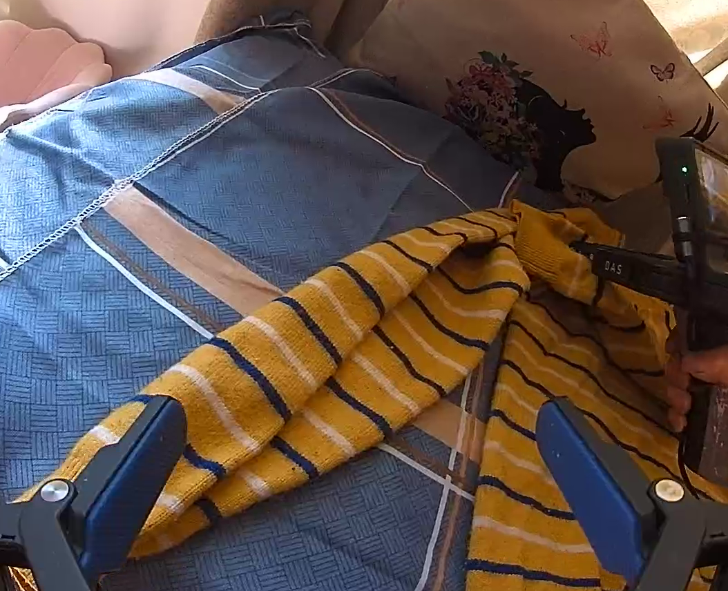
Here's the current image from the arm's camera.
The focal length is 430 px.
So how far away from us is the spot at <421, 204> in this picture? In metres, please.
Approximately 0.324 metres.

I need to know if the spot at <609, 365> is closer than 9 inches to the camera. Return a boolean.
False

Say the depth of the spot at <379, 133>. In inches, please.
Approximately 13.8 inches.

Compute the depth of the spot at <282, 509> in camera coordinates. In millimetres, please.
Approximately 150 millimetres.

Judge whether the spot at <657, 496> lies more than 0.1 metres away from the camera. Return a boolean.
False

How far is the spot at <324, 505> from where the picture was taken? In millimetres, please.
Approximately 157 millimetres.

